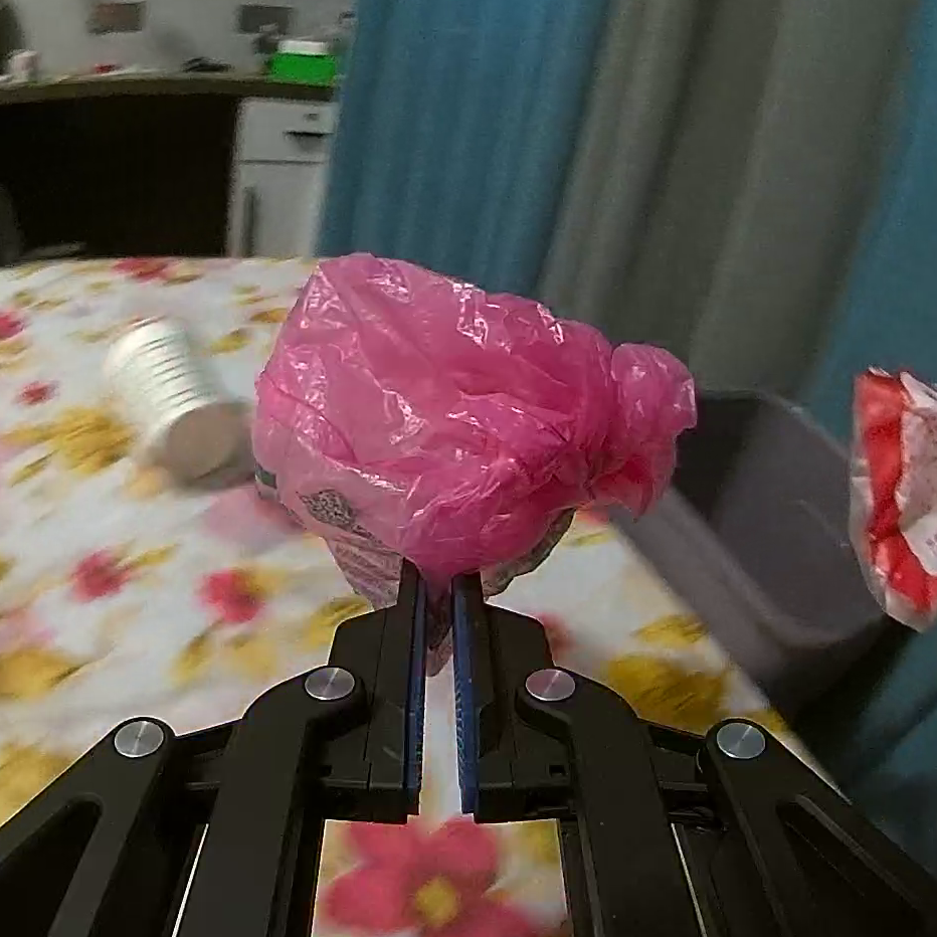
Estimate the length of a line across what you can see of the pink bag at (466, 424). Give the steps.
Real size: about 5.4 cm
Endpoints: (413, 567), (515, 296)
Size in pixels = sqrt((515 - 413)^2 + (567 - 296)^2) = 290 px
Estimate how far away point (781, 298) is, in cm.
44.2
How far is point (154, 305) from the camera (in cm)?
49.0
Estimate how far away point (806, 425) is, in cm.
44.9
